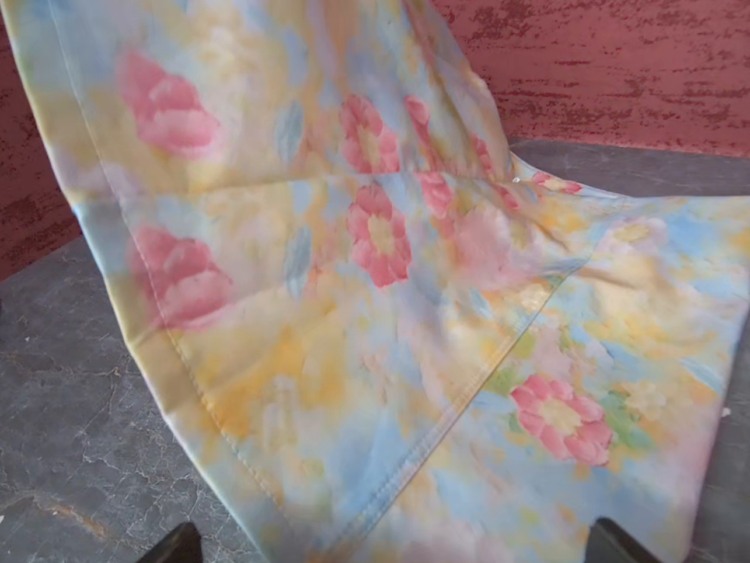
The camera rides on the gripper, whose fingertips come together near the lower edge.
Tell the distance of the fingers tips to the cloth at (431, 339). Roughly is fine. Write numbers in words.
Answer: Fourteen centimetres.
